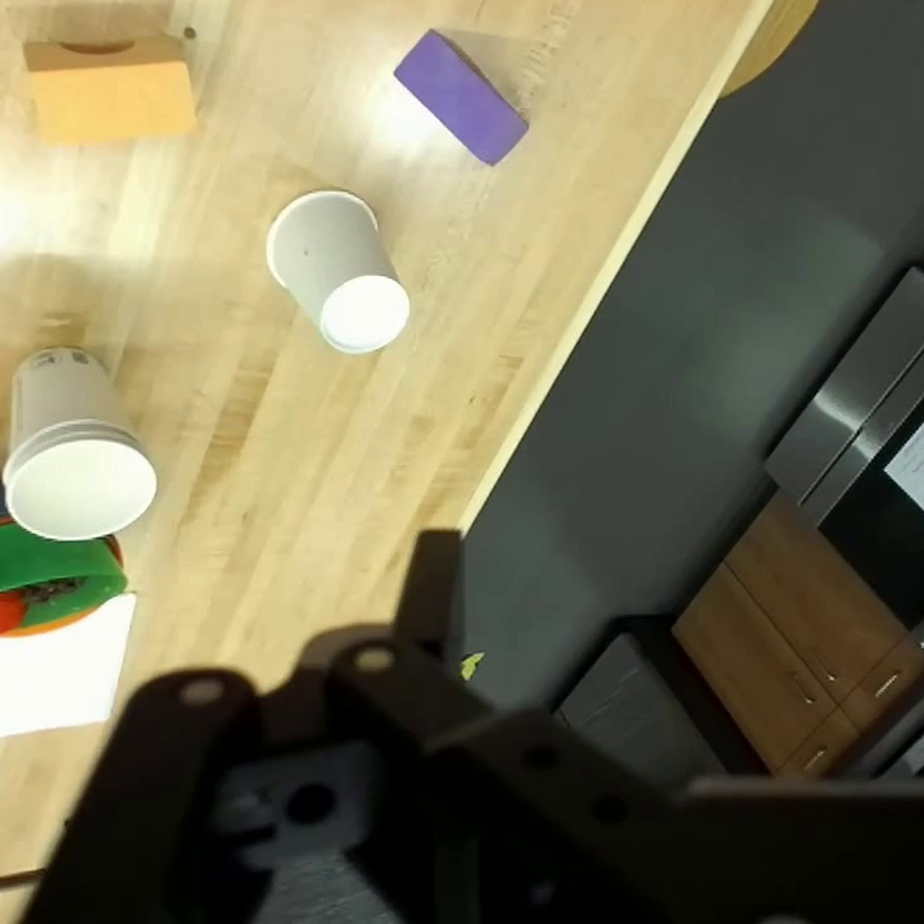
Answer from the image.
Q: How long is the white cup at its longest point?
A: Probably 115 millimetres.
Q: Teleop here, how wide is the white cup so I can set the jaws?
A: Approximately 66 millimetres.
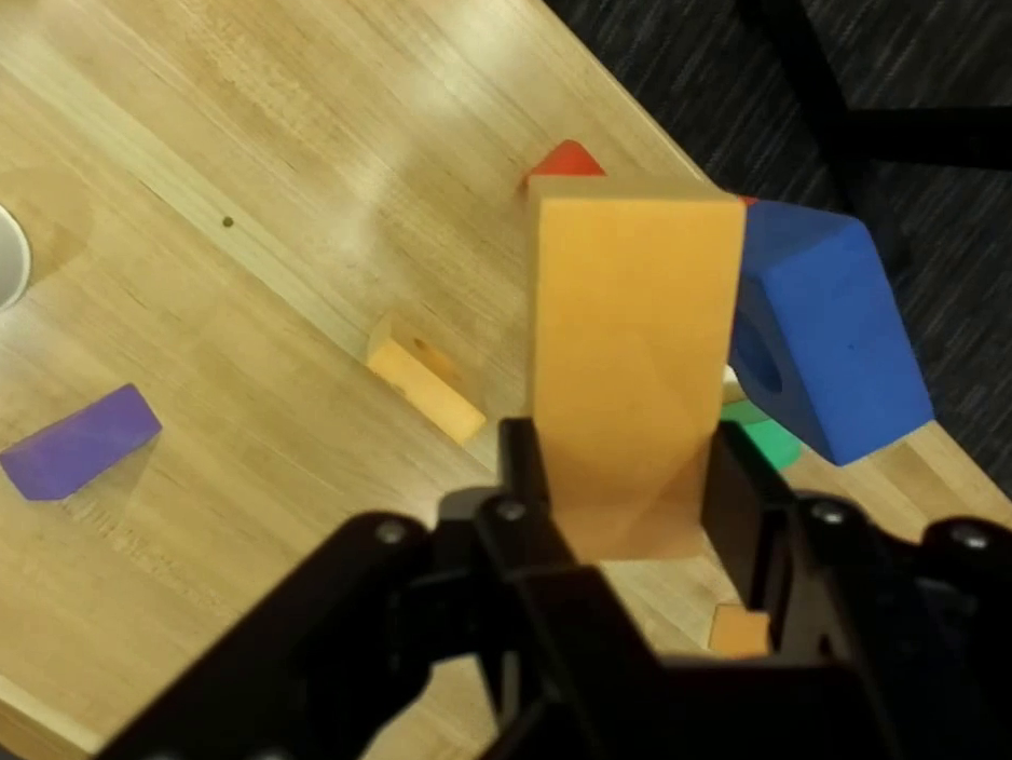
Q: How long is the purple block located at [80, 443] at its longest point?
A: Probably 97 millimetres.
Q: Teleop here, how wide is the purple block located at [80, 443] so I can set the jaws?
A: Approximately 42 millimetres.
